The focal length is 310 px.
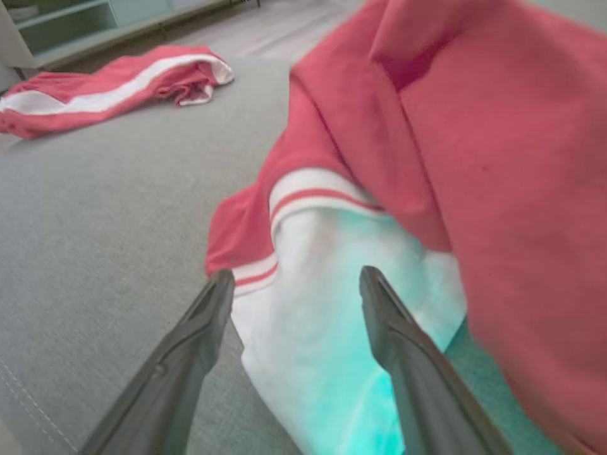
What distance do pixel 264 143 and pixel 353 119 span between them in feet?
0.43

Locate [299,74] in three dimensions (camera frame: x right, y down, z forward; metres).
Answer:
(-0.002, -0.070, 0.148)

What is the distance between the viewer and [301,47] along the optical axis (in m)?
1.79

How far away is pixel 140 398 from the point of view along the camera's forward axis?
63 mm

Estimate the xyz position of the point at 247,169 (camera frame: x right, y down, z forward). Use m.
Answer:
(-0.041, -0.042, 0.228)

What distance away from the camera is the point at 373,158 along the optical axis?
0.421 feet

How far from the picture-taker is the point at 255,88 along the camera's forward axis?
34.3 centimetres

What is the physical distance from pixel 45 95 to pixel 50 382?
344 mm

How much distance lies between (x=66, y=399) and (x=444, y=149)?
20.6 cm

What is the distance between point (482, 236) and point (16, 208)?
13.13 inches

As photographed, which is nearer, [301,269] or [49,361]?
[301,269]

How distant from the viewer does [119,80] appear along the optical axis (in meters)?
0.40

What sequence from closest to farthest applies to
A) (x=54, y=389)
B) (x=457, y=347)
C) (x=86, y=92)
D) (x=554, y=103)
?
1. (x=554, y=103)
2. (x=457, y=347)
3. (x=54, y=389)
4. (x=86, y=92)

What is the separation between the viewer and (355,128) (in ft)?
0.43

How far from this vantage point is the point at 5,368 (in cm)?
16.2

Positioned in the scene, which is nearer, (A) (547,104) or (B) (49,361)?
(A) (547,104)

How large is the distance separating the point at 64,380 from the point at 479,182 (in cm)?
21.0

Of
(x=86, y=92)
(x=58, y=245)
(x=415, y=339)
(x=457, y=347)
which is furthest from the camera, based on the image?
(x=86, y=92)

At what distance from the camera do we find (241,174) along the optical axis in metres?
0.23

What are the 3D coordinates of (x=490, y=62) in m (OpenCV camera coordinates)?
(0.060, -0.053, 0.105)

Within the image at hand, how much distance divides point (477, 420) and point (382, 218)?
0.285 feet

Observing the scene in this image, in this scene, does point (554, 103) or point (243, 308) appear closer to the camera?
point (554, 103)

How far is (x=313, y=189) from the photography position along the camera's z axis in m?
0.12
